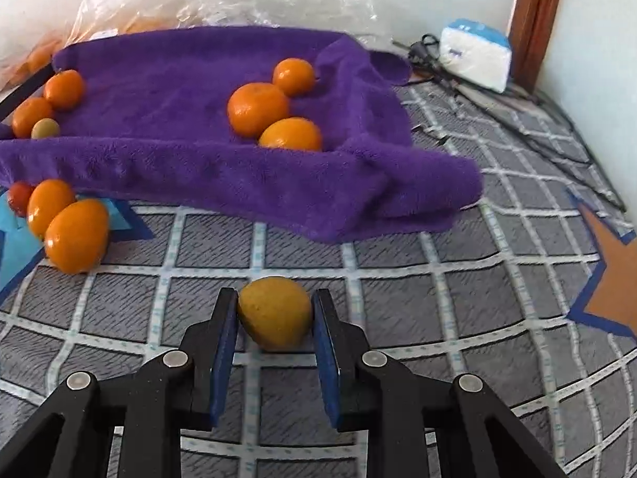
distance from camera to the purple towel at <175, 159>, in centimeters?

15.1 centimeters

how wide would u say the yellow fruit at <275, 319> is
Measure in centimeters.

2.5 centimeters

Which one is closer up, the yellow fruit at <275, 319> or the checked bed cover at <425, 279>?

the yellow fruit

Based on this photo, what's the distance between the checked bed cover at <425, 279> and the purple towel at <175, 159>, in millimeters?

133 millimeters

